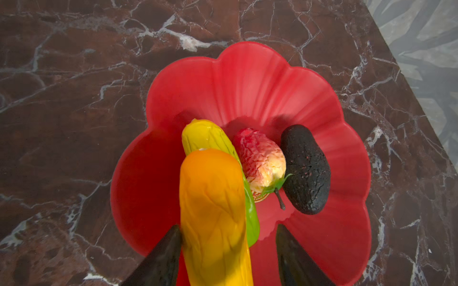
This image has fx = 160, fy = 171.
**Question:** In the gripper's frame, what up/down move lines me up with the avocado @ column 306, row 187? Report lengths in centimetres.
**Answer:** Down by 2.0 cm

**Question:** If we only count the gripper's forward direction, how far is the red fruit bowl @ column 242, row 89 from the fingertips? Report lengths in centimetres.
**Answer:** About 13.3 cm

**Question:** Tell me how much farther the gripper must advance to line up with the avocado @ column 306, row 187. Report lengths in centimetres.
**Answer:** About 6.0 cm

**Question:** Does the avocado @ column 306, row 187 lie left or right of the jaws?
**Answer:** Right

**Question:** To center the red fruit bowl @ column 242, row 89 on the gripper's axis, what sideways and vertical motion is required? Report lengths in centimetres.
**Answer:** Right by 1.9 cm, up by 5.4 cm

